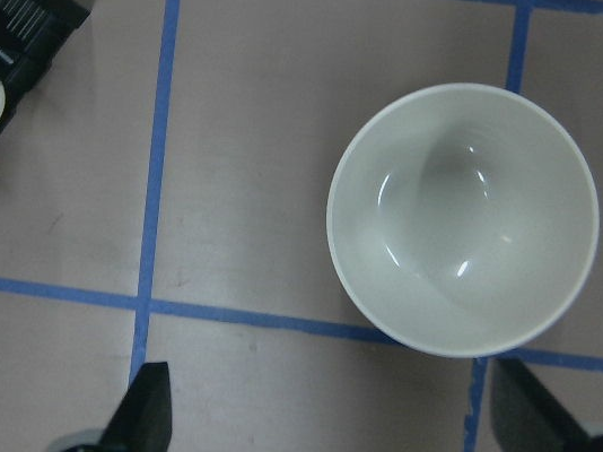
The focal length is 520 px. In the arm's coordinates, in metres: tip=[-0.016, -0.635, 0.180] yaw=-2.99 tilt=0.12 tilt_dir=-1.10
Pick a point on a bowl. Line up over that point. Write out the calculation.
Bowl: at (462, 211)
Where the gripper would land: (318, 264)
Gap right in the image ≈ 0.099 m
Gap up in the image ≈ 0.035 m
Image right, in the arm's axes = (cos(yaw), sin(yaw)) = (cos(-2.99), sin(-2.99)) = (-0.989, -0.151)
Image up, in the arm's axes = (-sin(yaw), cos(yaw)) = (0.151, -0.989)
Move = gap right × image right + gap up × image up = 0.099 × (-0.989, -0.151) + 0.035 × (0.151, -0.989) = (-0.093, -0.050) m
New position = tip + move = (-0.016, -0.635) + (-0.093, -0.050) = (-0.109, -0.685) m
Length of the move = √((-0.093)² + (-0.050)²) = 0.106 m
Lined up to begin with (within 0.02 m)? 0.106 ≥ 0.02, so no
